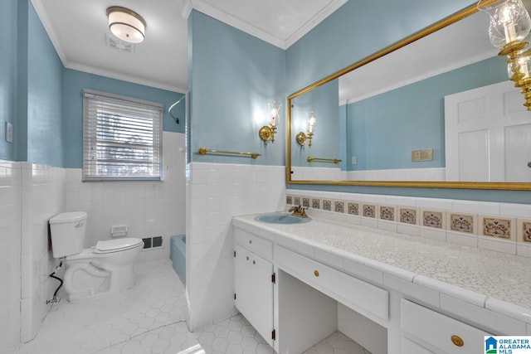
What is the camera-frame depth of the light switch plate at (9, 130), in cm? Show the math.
Edges: (9, 121), (9, 142)
Actual size parallel to the image plane: about 13.5 cm
Apparent size = 142 - 121 = 21 px
Focal length: about 210 px
Distance = focal length * actual size / apparent size = 210 * 13.5 / 21 = 135.0 cm
